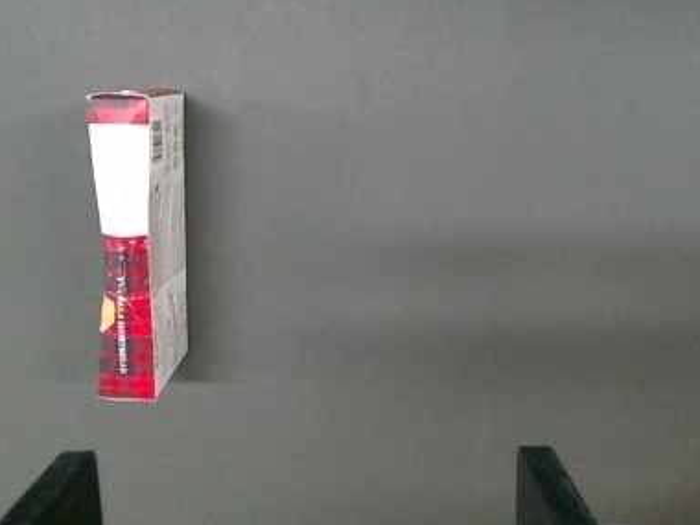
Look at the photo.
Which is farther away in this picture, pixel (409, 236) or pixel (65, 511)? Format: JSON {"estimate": "pixel (409, 236)"}
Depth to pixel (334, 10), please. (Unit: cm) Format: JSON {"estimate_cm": 49.9}
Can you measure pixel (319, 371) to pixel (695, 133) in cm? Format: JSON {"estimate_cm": 33.6}
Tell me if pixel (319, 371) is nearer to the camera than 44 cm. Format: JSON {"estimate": false}
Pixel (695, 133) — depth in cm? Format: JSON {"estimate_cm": 52.0}
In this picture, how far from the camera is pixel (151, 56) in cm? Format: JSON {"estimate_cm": 50.5}
